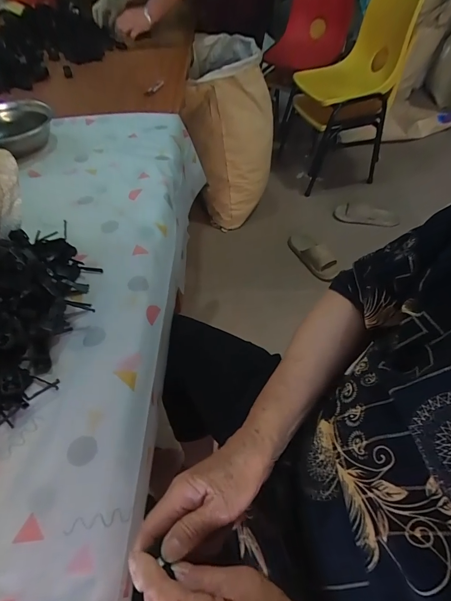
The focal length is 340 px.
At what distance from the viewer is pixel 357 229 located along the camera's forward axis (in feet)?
4.598

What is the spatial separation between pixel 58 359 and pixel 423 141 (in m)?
1.918

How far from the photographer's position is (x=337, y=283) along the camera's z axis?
0.394 metres

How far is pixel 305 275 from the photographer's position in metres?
1.263

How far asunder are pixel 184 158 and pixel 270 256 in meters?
0.607

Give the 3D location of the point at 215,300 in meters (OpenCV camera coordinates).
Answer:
(-0.039, 0.003, 1.226)

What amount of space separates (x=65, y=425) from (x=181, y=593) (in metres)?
0.221

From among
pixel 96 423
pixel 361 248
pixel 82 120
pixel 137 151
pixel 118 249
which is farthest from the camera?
pixel 361 248

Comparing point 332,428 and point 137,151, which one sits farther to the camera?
point 137,151

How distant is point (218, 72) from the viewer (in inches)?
41.23

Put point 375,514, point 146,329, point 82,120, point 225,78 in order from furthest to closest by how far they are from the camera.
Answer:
point 225,78 → point 82,120 → point 146,329 → point 375,514

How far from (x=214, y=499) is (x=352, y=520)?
102 millimetres

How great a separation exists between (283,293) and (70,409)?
94.9 centimetres

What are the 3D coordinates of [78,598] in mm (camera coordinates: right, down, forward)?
(-125, 253, 276)

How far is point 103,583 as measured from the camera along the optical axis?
28.7 centimetres

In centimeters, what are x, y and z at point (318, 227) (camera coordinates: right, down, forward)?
(36.8, -29.1, 138.8)

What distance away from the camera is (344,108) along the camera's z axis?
1.280 m

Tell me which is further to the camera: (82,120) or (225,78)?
(225,78)

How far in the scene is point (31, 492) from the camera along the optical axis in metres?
0.325

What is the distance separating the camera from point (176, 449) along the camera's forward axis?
0.836m

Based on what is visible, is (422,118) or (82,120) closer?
(82,120)

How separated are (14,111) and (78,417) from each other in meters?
0.780

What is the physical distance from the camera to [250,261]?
1331 millimetres
